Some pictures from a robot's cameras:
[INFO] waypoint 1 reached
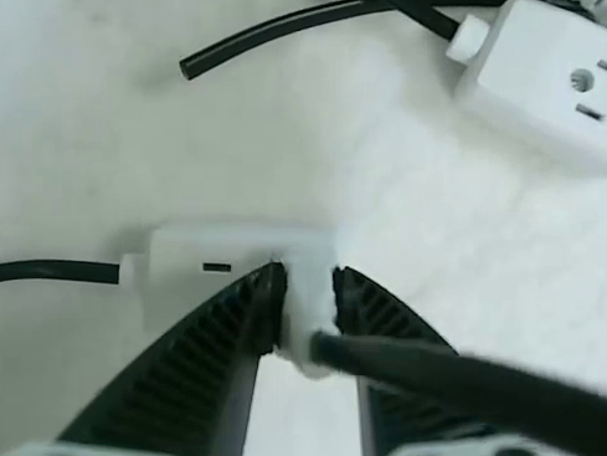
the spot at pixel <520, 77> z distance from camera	0.126 meters
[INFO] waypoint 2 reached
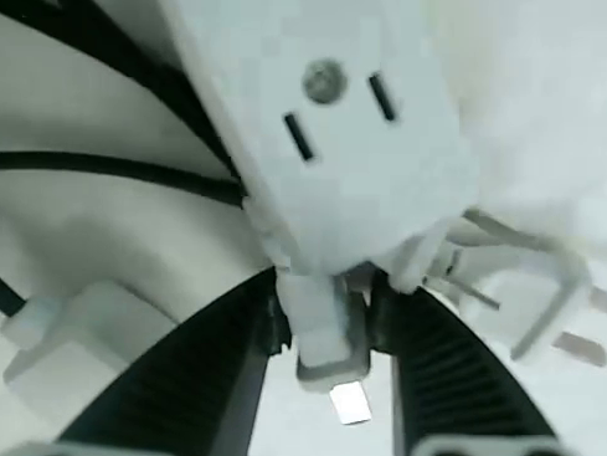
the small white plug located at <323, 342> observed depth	0.120 meters
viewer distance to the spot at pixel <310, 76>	0.095 meters
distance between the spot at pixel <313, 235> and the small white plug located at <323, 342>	0.027 meters
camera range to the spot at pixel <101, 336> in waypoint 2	0.132 meters
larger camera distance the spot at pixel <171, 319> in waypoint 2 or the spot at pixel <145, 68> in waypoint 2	the spot at pixel <171, 319> in waypoint 2
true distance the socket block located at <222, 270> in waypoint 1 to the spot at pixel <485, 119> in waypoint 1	0.074 meters
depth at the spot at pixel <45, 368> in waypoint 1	0.143 meters
